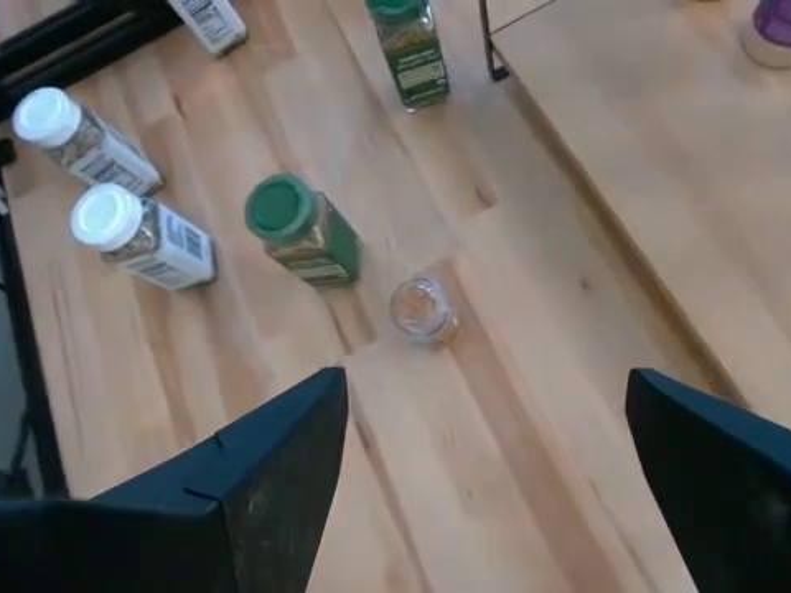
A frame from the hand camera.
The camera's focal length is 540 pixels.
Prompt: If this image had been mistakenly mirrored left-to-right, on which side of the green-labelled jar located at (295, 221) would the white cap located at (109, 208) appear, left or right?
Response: right

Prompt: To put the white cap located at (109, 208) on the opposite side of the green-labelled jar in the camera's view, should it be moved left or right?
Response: right

